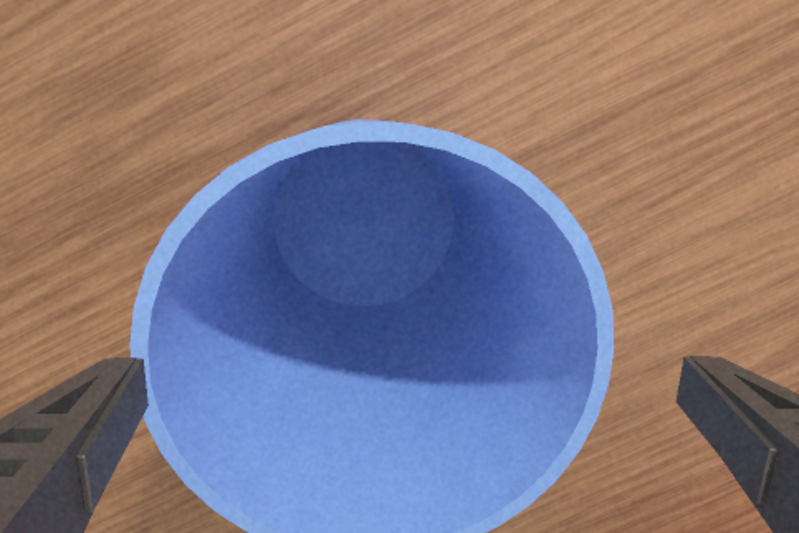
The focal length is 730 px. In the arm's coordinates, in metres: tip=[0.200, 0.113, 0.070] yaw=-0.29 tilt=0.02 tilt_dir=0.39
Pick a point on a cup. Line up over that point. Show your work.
Cup: at (373, 341)
Going straight down, the gripper lands at: (384, 207)
Error right in the image ≈ -0.003 m
Error up in the image ≈ -0.034 m
Image right, in the arm's axes = (cos(yaw), sin(yaw)) = (cos(-0.29), sin(-0.29)) = (0.958, -0.286)
Image up, in the arm's axes = (-sin(yaw), cos(yaw)) = (0.286, 0.958)
Move = error right × image right + error up × image up = -0.003 × (0.958, -0.286) + (-0.034) × (0.286, 0.958) = (-0.013, -0.032) m
Goal = tip + move = (0.200, 0.113) + (-0.013, -0.032) = (0.187, 0.081) m
Length of the move = √((-0.013)² + (-0.032)²) = 0.035 m
Lined up already (within 0.02 m)? 0.035 ≥ 0.02, so no
